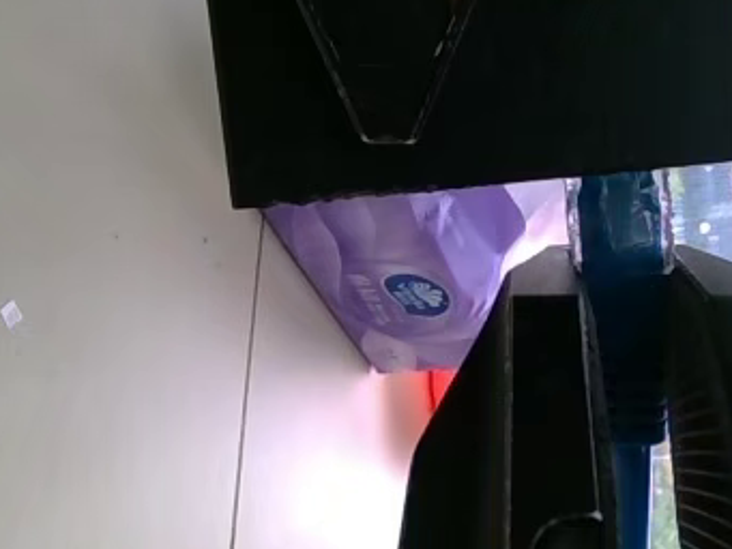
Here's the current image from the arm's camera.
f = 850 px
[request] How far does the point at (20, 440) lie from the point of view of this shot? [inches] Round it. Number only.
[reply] 9
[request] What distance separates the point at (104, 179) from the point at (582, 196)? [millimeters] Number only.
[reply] 215
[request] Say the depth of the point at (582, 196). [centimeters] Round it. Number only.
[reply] 9
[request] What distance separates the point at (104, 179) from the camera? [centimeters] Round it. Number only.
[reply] 27
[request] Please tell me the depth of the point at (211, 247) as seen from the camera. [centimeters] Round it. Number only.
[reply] 33
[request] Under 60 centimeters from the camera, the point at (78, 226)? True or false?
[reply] True.
